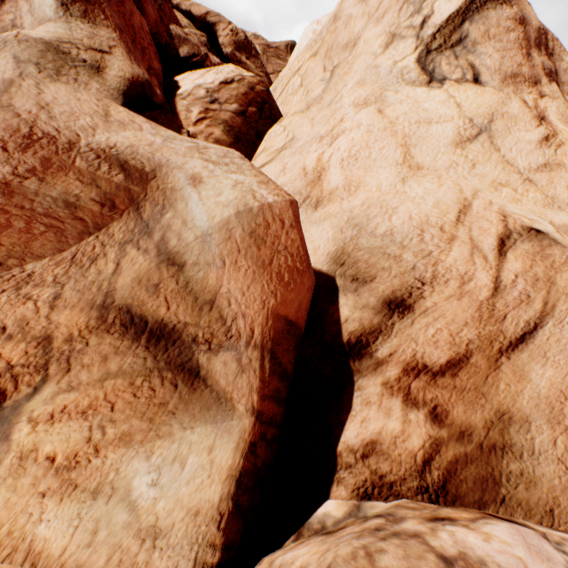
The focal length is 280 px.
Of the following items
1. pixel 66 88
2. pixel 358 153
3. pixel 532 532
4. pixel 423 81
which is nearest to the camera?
pixel 532 532

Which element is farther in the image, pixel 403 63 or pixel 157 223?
pixel 403 63

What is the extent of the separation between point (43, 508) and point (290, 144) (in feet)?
22.7

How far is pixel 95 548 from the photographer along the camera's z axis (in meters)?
2.76

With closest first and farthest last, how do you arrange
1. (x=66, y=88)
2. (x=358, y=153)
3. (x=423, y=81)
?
(x=66, y=88) < (x=358, y=153) < (x=423, y=81)

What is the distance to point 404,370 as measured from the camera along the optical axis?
12.5 feet

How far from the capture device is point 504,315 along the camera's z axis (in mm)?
3951

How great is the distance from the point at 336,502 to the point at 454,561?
180 centimetres

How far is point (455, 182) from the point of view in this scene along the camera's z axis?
15.4 ft

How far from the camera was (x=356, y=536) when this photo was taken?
8.89ft

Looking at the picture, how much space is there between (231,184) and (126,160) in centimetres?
147

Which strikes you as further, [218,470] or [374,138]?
[374,138]

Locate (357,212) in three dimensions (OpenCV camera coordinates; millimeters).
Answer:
(1255, -1224, 4867)

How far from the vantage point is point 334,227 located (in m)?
4.99

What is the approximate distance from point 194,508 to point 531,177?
7529 millimetres

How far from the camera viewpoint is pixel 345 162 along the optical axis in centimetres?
541

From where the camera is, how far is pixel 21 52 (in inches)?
155

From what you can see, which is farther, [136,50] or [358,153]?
[136,50]

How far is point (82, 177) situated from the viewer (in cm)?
380

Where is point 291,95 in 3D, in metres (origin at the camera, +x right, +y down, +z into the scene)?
(0.26, -6.55, 9.86)

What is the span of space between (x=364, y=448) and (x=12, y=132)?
6.23 meters

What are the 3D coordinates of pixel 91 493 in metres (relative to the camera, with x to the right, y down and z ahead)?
(-1.99, 2.18, 2.95)

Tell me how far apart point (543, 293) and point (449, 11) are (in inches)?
295
